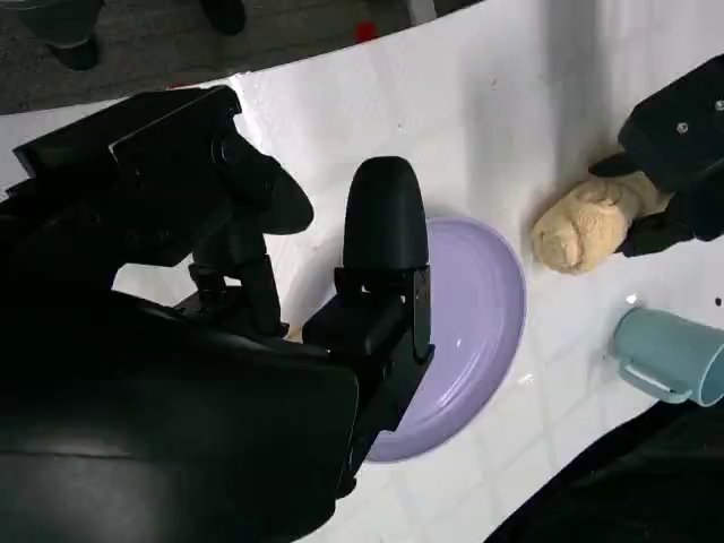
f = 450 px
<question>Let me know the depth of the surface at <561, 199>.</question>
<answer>I'd say 38.7 centimetres.</answer>
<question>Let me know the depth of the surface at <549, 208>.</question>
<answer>I'd say 40.2 centimetres.</answer>
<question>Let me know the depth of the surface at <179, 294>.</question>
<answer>I'd say 27.4 centimetres.</answer>
